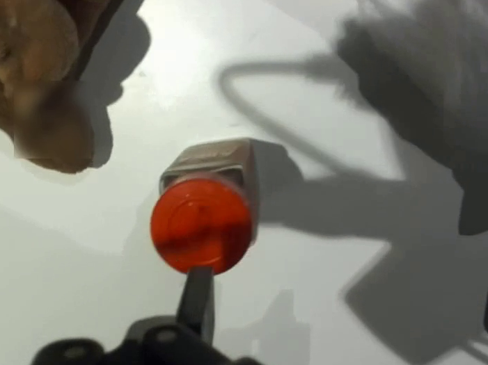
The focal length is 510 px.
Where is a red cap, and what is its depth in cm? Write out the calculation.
Location: (202, 220)
Endpoints: (150, 224), (252, 224)
Span in the image = 252 - 150 = 102 px
True span: about 3.4 cm
Depth = focal length * true span / span in the image = 510 * 3.4 / 102 = 17.0 cm
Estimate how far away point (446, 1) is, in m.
0.225
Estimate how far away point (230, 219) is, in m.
0.167
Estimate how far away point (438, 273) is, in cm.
33.5
